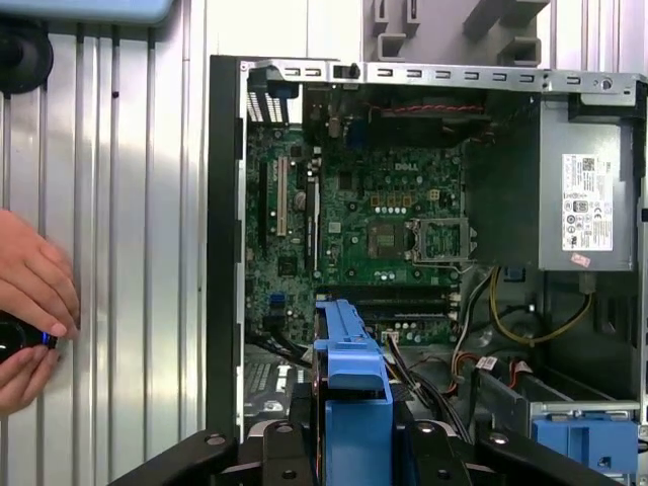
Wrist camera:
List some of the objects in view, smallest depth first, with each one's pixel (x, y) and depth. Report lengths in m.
1. black round object: [26, 54]; 0.445 m
2. green motherboard: [333, 215]; 0.453 m

